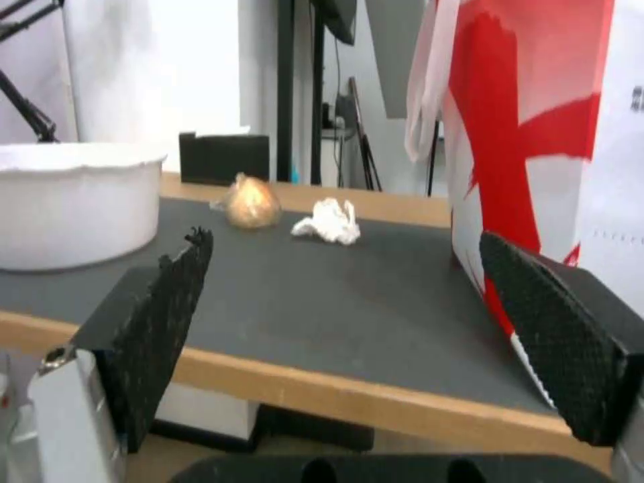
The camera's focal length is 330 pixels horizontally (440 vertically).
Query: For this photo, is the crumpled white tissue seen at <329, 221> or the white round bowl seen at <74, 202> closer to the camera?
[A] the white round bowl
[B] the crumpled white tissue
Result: A
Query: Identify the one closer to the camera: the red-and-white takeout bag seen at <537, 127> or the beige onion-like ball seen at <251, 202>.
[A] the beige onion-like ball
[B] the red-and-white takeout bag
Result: B
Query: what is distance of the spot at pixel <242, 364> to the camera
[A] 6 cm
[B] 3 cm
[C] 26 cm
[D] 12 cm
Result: C
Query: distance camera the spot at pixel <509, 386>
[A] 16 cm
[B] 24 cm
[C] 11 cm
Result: B
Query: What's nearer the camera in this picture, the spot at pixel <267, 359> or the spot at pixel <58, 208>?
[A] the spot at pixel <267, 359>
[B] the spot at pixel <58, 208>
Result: A
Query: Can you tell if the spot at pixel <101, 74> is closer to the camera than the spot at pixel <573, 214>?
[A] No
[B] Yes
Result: A
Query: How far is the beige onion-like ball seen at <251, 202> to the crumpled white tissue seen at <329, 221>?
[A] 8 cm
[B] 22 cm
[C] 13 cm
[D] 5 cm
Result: C
